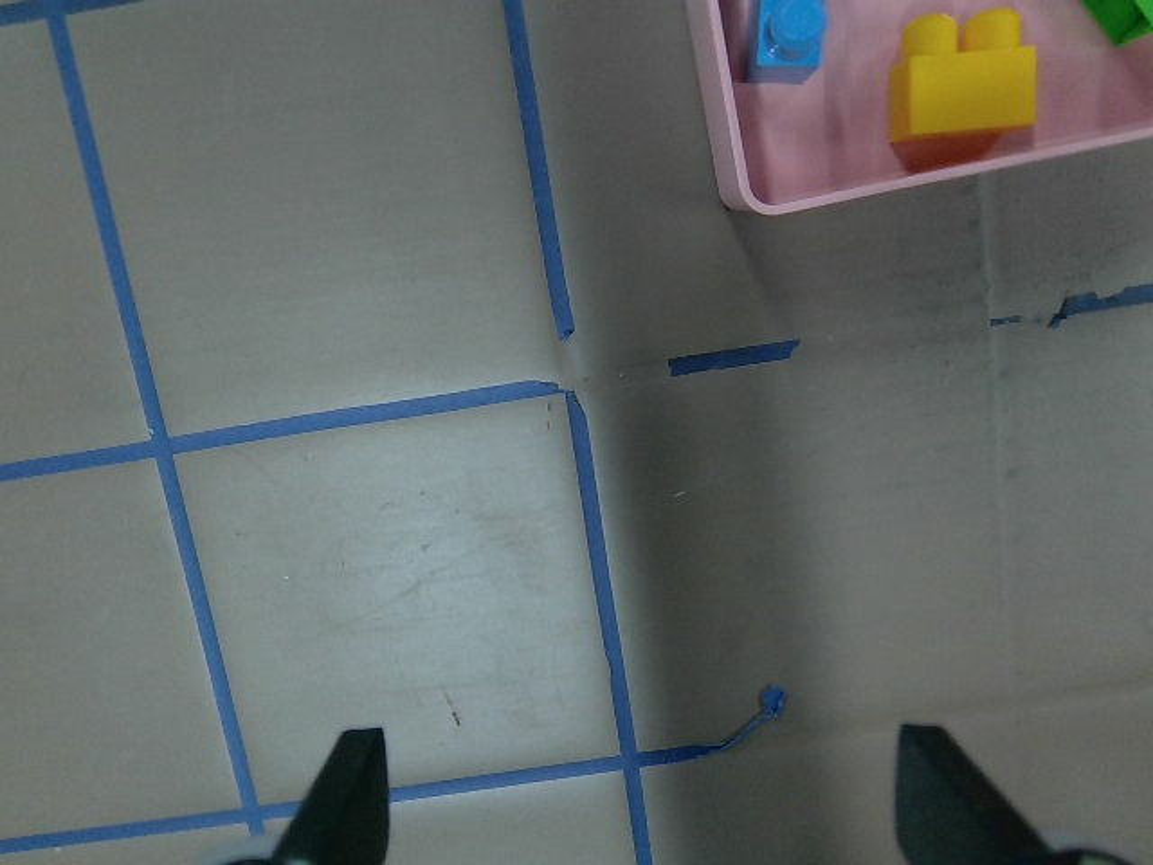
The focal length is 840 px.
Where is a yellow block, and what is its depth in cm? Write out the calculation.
Position in the image: (946, 91)
Opposite edges: (891, 80), (1036, 68)
Span in the image = √((1036 - 891)² + (80 - 68)²) = 145 px
True span ≈ 7.0 cm
Depth = focal length · true span / span in the image = 840 · 7.0 / 145 = 40.6 cm
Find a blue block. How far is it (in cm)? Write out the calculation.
Position in the image: (789, 27)
Opposite edges: (752, 41), (822, 41)
Span in the image = 822 - 752 = 70 px
True span ≈ 3.3 cm
Depth = focal length · true span / span in the image = 840 · 3.3 / 70 = 39.6 cm
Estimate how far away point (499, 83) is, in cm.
44.5
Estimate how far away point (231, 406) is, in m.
0.48
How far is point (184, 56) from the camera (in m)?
0.44
